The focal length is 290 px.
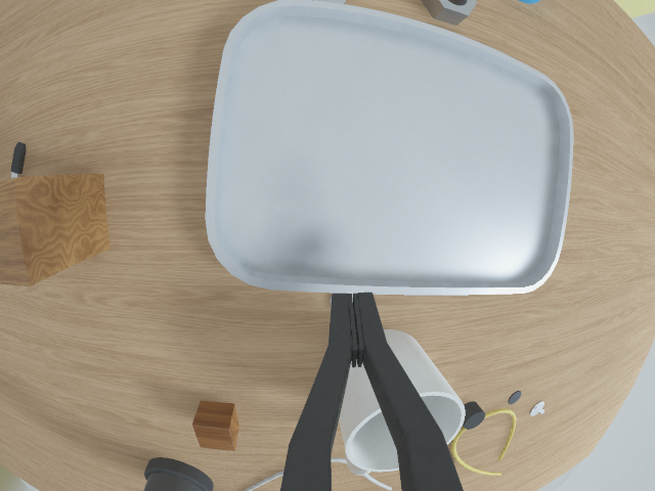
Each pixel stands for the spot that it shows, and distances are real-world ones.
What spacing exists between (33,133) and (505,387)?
22.07 inches

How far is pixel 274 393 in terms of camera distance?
224 mm

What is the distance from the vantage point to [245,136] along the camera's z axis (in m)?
0.17

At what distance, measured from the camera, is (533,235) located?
0.713 feet

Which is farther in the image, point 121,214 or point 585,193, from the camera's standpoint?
point 585,193

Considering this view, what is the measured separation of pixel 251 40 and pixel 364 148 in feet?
0.37

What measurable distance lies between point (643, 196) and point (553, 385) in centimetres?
32.4

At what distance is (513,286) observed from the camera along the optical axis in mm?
211

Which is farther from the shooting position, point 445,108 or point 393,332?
point 393,332

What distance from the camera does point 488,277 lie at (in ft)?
0.72

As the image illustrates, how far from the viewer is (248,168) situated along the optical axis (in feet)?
0.59

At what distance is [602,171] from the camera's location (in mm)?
219

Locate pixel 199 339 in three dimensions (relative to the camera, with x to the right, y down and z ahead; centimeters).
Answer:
(-10.3, 7.5, 20.5)

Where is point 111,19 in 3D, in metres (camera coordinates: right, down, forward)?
(-0.182, -0.190, 0.135)

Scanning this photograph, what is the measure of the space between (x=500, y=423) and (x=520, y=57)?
1.413ft

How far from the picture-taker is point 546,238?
22.0cm
